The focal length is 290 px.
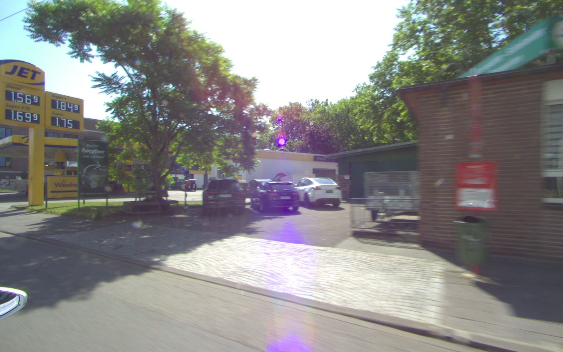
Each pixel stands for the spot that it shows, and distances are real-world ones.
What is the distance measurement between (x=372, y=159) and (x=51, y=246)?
732 inches

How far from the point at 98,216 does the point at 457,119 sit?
41.0 ft

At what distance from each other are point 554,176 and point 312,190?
10393mm

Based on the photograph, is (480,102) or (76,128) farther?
(76,128)

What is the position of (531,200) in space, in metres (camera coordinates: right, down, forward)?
(4.69, 0.35, 5.41)

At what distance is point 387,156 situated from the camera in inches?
794

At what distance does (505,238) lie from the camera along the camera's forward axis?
5.62 m

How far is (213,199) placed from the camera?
1198 centimetres

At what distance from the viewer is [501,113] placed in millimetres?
5690

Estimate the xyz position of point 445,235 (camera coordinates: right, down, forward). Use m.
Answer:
(3.49, 1.10, 6.12)

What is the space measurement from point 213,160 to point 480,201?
15.8 m

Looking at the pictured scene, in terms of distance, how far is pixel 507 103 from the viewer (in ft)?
18.4

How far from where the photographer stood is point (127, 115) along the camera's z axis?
1566 cm

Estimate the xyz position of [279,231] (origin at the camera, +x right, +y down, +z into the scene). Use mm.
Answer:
(-85, 1436, 8517)

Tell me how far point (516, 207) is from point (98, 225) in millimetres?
11731

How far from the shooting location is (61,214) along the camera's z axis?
42.1 feet

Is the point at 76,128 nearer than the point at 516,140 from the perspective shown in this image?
No

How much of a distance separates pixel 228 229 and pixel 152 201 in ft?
17.6

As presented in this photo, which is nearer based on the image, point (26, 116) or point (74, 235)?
point (74, 235)

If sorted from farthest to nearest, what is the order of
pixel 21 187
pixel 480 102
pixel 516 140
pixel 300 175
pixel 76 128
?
pixel 21 187 > pixel 300 175 > pixel 76 128 > pixel 516 140 > pixel 480 102

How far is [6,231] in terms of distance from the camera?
29.9 ft

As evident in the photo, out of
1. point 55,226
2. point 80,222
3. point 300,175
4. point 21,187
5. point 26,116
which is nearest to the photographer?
point 55,226

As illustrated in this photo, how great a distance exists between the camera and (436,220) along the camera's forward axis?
622cm
